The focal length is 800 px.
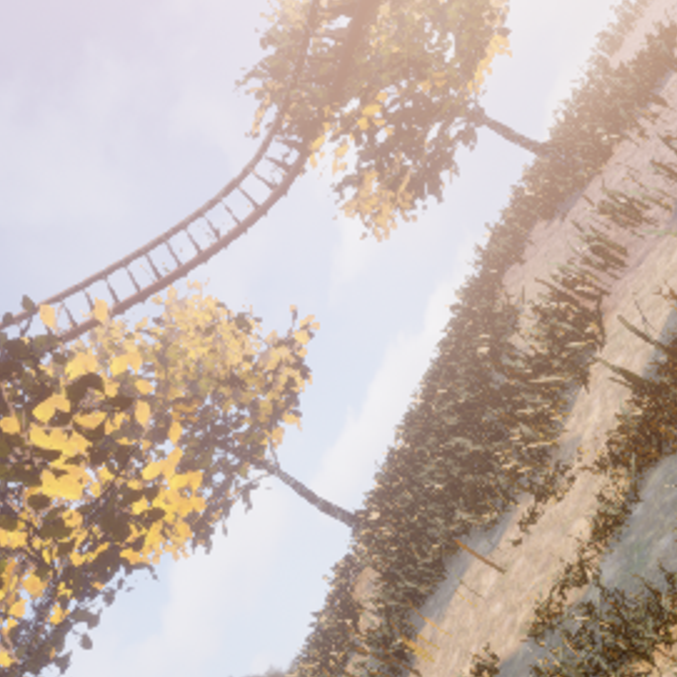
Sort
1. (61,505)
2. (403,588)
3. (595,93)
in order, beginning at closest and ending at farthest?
(61,505)
(403,588)
(595,93)

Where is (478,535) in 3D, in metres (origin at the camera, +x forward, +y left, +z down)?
(17.53, -3.11, 4.48)

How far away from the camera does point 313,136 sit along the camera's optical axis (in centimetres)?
2848

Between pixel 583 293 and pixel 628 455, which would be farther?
pixel 583 293

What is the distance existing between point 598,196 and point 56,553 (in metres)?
18.0

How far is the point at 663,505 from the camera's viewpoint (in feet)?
31.4

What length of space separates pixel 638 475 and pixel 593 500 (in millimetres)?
1250

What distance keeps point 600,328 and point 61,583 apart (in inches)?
528

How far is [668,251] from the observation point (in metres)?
16.0

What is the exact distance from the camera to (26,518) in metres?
15.4

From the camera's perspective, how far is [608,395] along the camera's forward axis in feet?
47.5

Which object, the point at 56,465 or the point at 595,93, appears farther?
the point at 595,93

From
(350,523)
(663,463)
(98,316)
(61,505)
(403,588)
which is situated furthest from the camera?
(350,523)

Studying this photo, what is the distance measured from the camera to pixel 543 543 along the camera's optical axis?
13.1 m

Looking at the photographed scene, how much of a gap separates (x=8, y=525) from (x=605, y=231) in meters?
16.0

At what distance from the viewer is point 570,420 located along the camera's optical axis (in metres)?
15.8

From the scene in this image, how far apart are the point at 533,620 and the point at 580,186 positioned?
18.7m

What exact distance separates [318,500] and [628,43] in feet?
78.3

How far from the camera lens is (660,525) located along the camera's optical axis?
9271 millimetres

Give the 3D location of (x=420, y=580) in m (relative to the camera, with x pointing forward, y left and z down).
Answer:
(19.95, -2.12, 6.31)

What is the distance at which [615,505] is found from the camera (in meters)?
10.3

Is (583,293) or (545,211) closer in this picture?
(583,293)

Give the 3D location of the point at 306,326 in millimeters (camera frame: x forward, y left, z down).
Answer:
(32384, 1348, -241)
